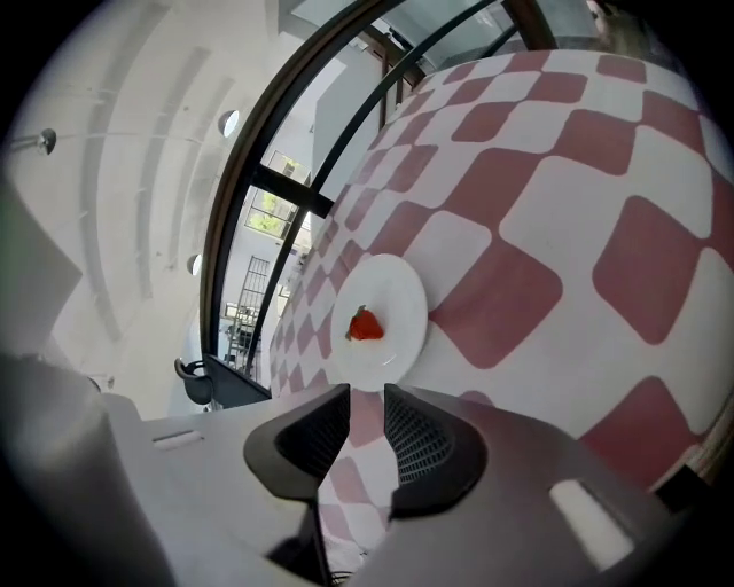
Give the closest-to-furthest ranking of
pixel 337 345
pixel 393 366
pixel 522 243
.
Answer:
1. pixel 522 243
2. pixel 393 366
3. pixel 337 345

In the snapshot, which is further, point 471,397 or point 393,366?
point 393,366

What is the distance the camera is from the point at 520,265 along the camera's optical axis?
0.320ft

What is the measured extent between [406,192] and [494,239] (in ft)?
0.457

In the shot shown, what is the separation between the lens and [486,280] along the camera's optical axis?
0.378ft

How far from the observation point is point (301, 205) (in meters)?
0.442

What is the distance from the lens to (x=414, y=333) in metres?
0.154

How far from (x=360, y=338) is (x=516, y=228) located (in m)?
0.172

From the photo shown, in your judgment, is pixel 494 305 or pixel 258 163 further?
pixel 258 163

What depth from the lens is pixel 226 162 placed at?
288 mm

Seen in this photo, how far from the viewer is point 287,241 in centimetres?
50.1

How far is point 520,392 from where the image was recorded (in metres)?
0.081

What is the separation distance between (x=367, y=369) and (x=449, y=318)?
0.346ft

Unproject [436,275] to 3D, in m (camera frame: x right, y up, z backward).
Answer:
(0.062, 0.020, -0.150)

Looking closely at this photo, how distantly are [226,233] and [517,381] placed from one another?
626 millimetres

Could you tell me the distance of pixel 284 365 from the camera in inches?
16.68

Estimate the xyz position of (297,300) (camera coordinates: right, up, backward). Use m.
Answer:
(-0.184, -0.009, -0.438)
